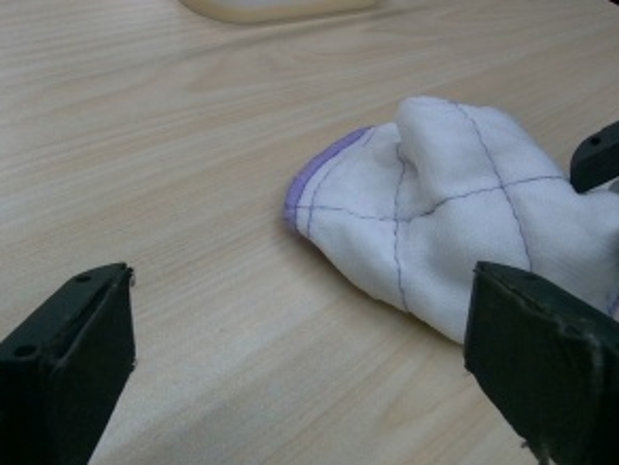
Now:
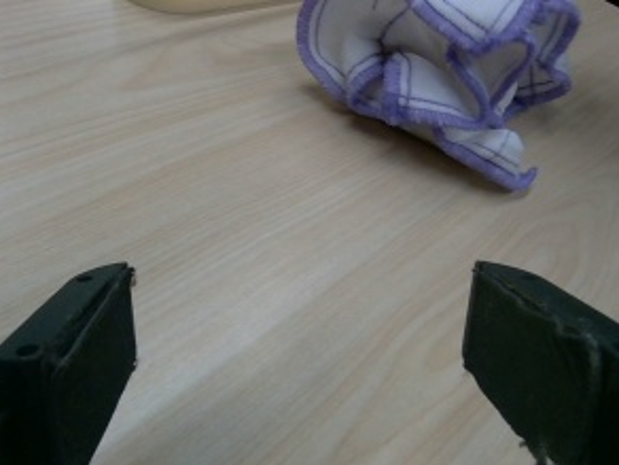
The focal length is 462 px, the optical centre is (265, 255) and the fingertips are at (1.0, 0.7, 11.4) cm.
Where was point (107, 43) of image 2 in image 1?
[171, 48]
